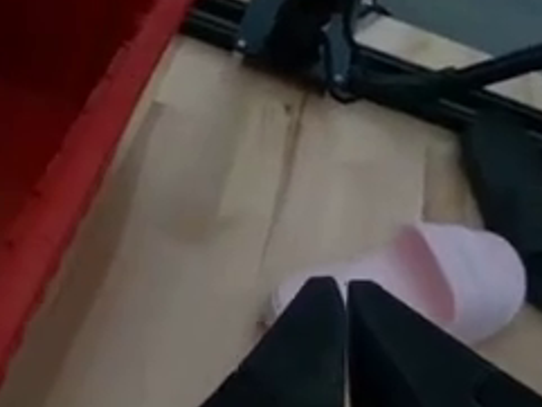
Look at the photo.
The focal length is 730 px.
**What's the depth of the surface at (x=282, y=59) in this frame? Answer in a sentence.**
From the look of it, the surface at (x=282, y=59) is 77.6 centimetres from the camera.

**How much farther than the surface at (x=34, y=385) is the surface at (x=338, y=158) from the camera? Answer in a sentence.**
The camera's distance to the surface at (x=338, y=158) is greater than its distance to the surface at (x=34, y=385) by 23.8 centimetres.

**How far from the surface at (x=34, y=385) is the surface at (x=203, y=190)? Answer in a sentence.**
A straight line from the surface at (x=203, y=190) to the surface at (x=34, y=385) would be 22.6 centimetres long.

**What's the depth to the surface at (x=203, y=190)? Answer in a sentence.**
The surface at (x=203, y=190) has a depth from the camera of 63.6 centimetres.

